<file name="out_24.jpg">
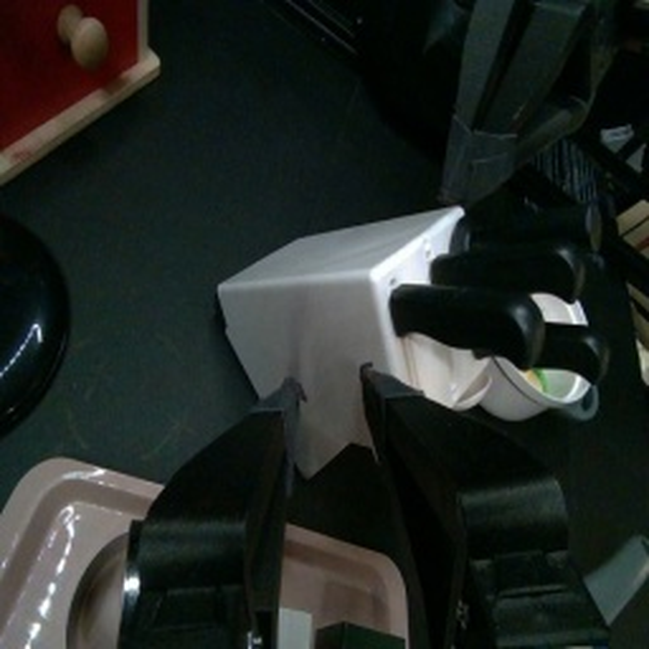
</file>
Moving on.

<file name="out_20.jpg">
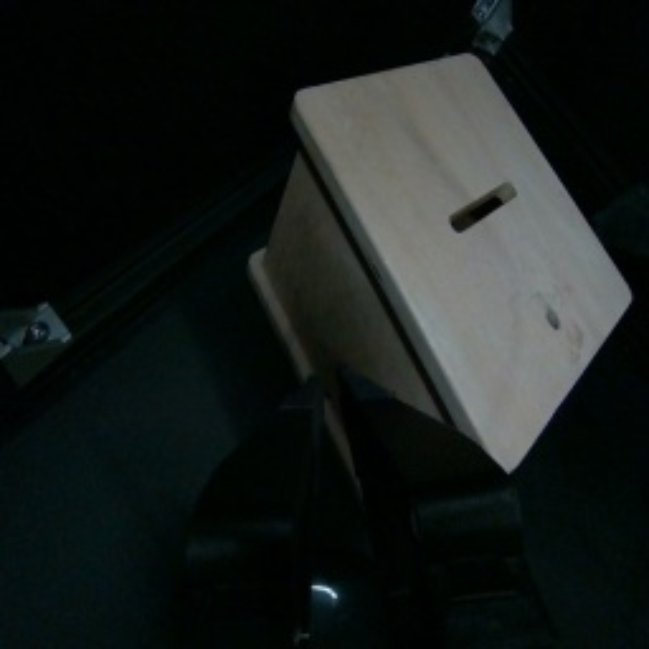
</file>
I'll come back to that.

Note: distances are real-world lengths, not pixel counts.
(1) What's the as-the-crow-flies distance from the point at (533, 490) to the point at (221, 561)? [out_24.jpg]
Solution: 5.7 cm
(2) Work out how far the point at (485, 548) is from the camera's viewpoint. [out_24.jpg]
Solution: 7.1 cm
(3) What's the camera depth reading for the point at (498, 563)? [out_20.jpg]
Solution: 7.1 cm
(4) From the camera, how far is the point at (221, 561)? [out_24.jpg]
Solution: 6.9 cm
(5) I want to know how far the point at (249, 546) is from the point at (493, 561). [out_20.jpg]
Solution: 4.3 cm
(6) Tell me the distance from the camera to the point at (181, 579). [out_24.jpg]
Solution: 6.9 cm
